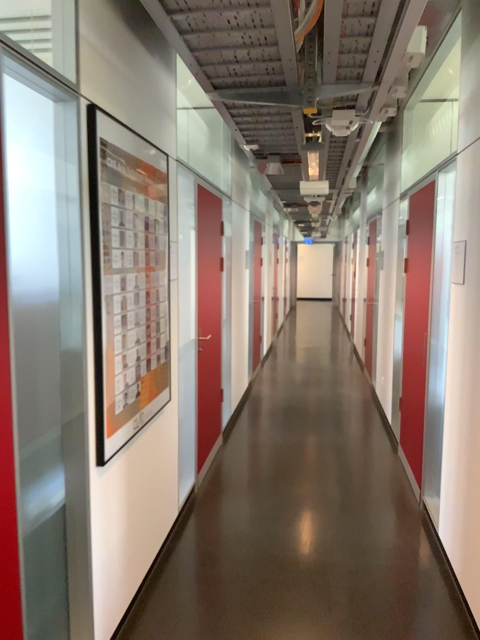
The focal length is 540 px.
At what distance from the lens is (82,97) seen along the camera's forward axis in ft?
5.94

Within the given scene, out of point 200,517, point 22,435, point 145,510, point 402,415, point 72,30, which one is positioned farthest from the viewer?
point 402,415

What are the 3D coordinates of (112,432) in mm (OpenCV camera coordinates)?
(-501, 474, 2129)

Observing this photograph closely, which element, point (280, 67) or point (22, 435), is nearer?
point (22, 435)

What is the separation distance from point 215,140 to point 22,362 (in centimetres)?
275

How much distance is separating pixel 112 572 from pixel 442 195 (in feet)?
8.91

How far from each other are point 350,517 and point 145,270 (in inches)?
80.8

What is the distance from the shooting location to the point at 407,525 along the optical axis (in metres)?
3.25

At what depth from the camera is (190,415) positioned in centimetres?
350

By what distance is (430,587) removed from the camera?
263 cm

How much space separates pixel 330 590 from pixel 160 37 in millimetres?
2793

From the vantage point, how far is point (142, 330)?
241 centimetres

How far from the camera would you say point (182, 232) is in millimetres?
3180

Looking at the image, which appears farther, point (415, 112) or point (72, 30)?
point (415, 112)

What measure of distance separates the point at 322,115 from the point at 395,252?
2.20m

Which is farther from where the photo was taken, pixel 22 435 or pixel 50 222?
pixel 50 222

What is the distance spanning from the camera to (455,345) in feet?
8.93

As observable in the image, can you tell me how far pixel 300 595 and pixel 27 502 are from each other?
154 cm

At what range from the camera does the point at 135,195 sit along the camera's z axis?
7.50ft

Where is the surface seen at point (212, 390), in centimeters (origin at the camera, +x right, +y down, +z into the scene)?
(-21, 62, 436)

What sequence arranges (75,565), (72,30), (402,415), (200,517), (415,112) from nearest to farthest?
(72,30) < (75,565) < (200,517) < (415,112) < (402,415)

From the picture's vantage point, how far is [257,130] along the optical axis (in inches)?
118

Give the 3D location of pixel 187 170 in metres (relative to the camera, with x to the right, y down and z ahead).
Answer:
(-0.31, -0.85, 3.19)
